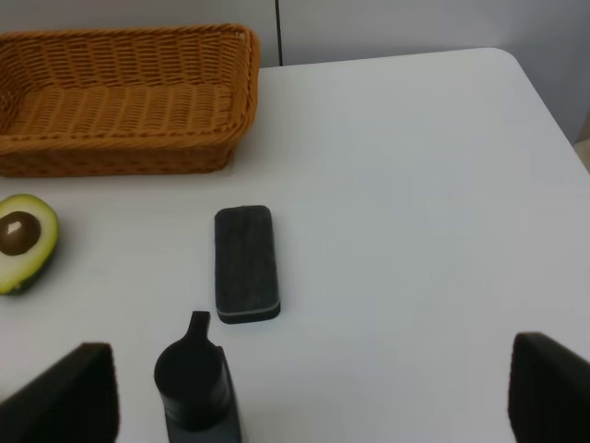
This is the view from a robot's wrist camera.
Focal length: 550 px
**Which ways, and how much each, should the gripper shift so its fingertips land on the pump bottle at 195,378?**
left: 0.048m, down: 0.086m and forward: 0.108m

